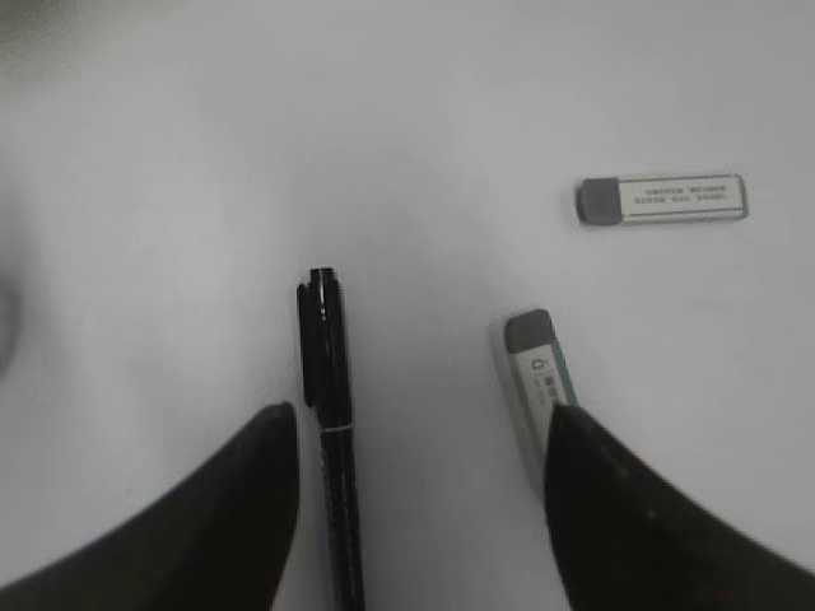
After a quarter turn to the right, which edge would the grey-and-white eraser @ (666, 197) be closer to, the bottom or top?

Bottom

If the gripper needs to retreat from the grey-and-white eraser, does it go right or left from the camera's viewpoint?

Left

